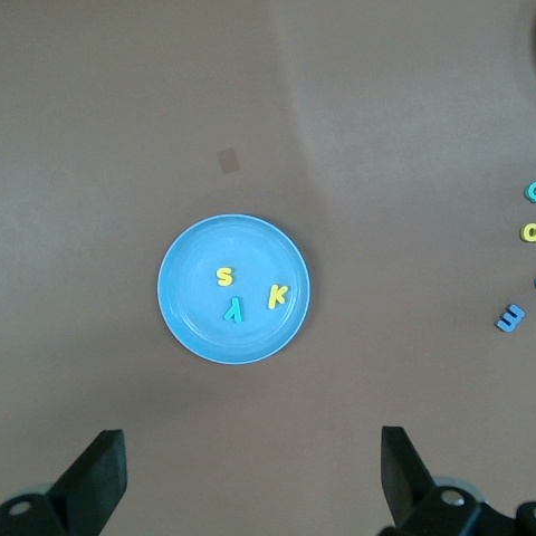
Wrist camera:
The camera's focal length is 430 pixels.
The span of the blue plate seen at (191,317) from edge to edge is 0.198 m.
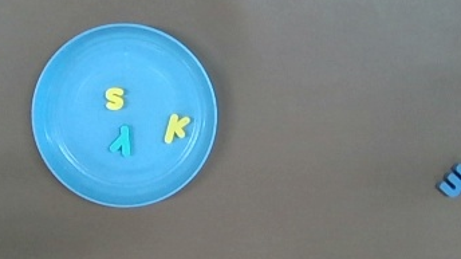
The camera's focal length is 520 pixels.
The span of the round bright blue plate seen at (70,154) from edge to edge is 0.200 m.
